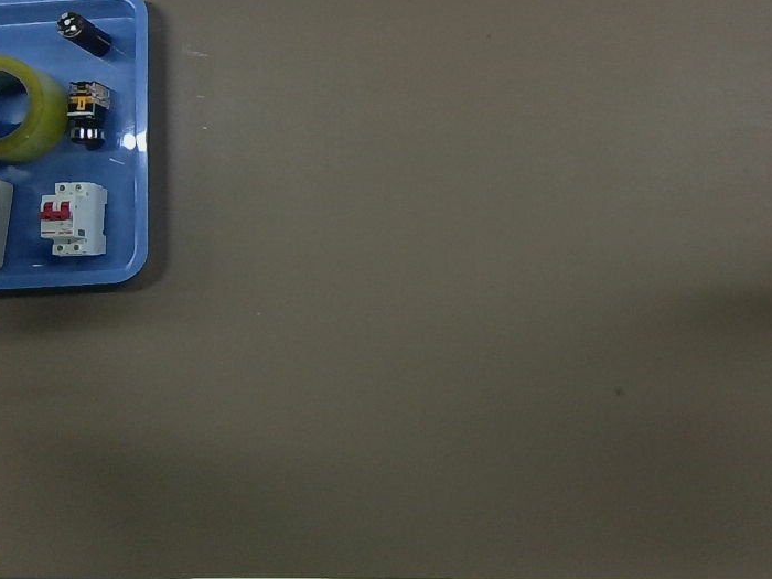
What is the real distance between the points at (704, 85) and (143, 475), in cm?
75.9
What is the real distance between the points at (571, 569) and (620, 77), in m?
0.547
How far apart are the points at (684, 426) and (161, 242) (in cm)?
61.7
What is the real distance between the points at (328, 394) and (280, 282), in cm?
13.5
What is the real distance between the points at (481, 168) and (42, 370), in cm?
53.5
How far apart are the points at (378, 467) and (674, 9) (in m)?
0.617
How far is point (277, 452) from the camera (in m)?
0.827
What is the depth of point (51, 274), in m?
0.823
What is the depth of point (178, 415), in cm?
82.7
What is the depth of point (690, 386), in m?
0.839
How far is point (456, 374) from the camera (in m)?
0.838
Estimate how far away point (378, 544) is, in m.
0.816
